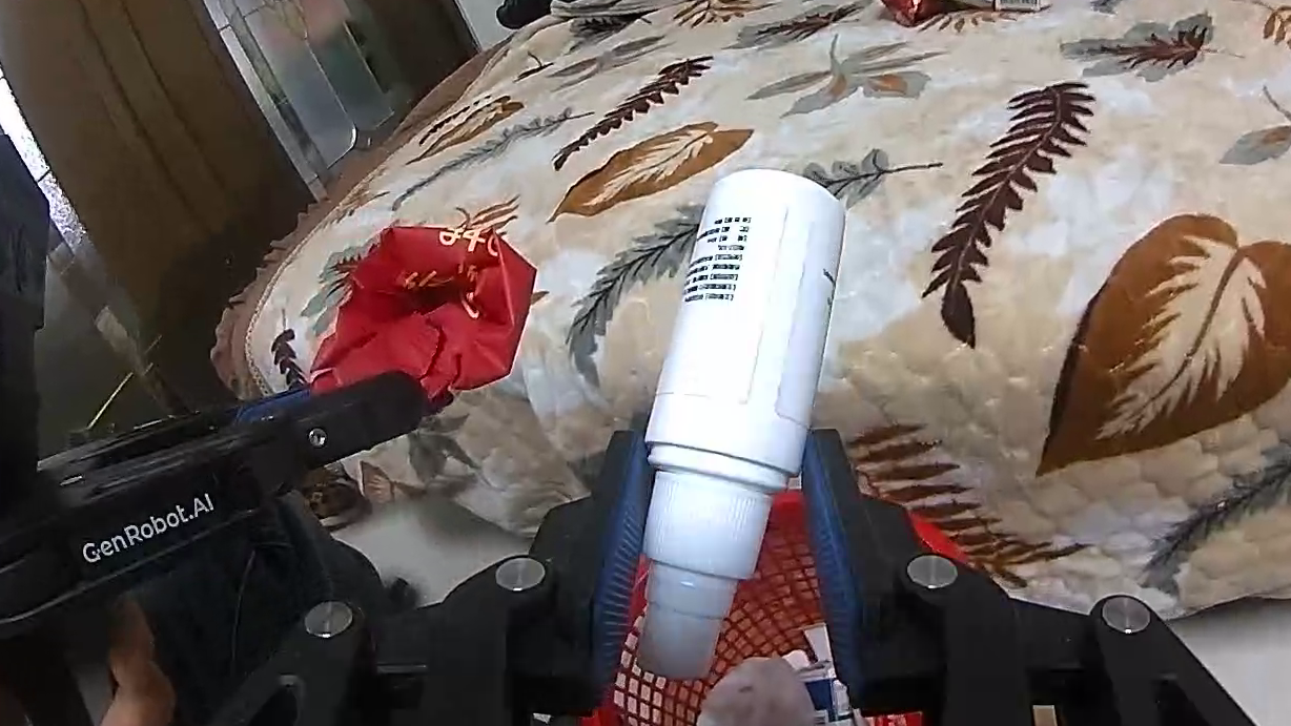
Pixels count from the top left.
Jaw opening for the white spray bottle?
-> 1.1 in
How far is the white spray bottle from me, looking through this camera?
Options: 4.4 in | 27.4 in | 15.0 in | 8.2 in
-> 4.4 in
